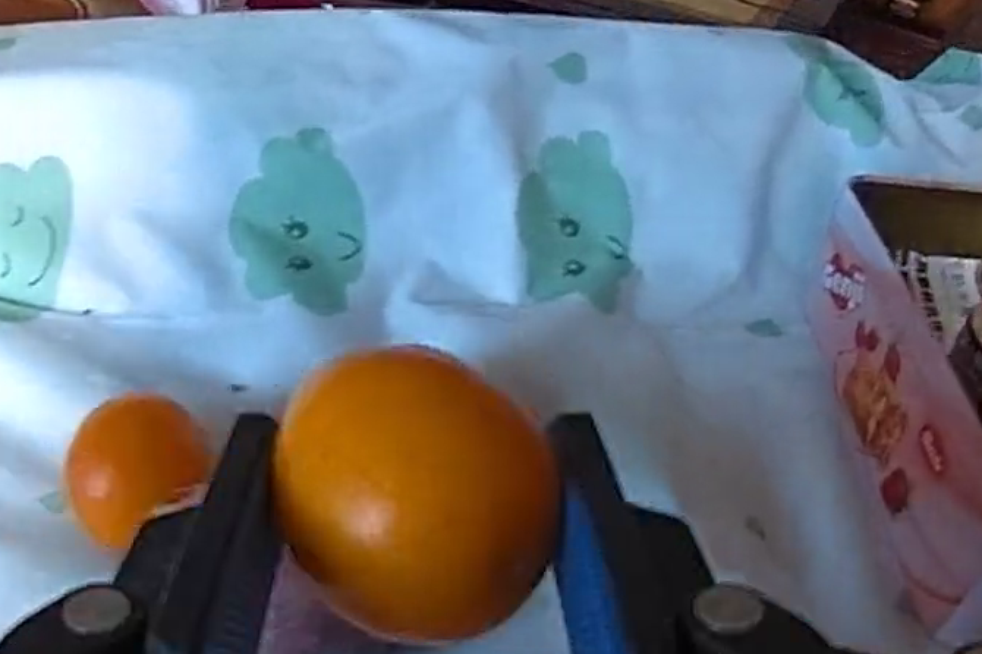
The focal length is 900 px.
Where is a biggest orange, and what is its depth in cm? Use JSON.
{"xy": [418, 491], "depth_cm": 9.6}
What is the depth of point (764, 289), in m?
0.293
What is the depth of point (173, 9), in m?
1.205
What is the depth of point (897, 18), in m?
2.954
